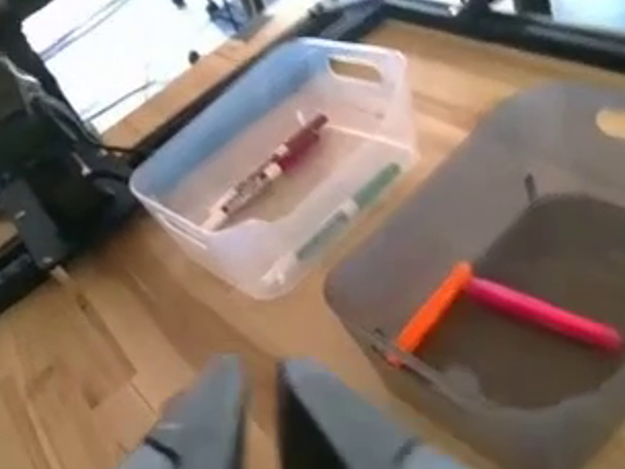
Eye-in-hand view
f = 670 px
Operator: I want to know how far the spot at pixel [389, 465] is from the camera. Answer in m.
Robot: Approx. 0.070 m.
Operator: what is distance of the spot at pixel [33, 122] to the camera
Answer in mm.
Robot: Approx. 532 mm.
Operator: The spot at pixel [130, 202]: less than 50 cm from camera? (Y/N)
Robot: N.
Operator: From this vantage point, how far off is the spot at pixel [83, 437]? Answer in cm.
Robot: Approx. 44.8 cm.
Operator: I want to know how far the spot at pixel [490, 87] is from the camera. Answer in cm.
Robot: Approx. 57.2 cm.
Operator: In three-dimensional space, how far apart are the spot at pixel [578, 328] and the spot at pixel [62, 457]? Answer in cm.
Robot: Approx. 33.8 cm.
